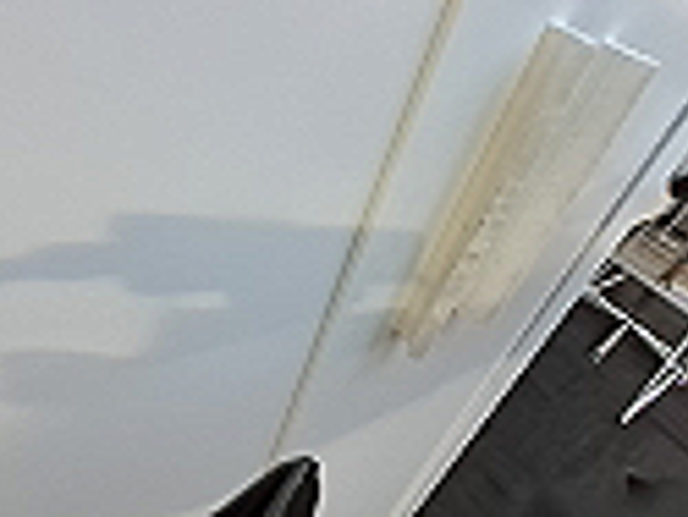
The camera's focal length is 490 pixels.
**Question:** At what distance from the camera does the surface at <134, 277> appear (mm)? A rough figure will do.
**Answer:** 201

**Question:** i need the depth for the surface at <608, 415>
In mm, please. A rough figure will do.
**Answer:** 1647

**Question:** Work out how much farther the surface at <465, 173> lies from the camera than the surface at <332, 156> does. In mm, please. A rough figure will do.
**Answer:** 61

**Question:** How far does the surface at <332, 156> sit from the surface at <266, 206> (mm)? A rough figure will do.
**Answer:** 36

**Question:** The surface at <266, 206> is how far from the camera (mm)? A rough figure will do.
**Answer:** 217

